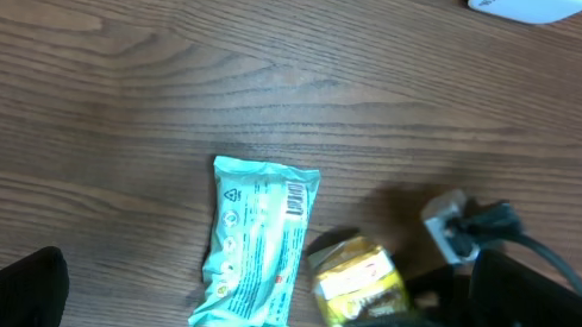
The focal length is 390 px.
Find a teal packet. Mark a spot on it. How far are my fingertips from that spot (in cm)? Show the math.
Where the fingertips would meet: pixel (260, 270), depth ≈ 9.5 cm
Teal packet: pixel (266, 190), depth ≈ 28.7 cm
Ahead = object depth − fingertip depth = 28.7 − 9.5 = 19.2 cm
Right of the fingertips ≈ 0.2 cm
Down from the fingertips ≈ 0.9 cm
Total distance = √(ahead² + right² + down²) = √(19.2² + 0.2² + 0.9²) = 19.2 cm
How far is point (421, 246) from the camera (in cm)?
33.8
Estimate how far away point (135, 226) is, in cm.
29.2
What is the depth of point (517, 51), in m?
0.349
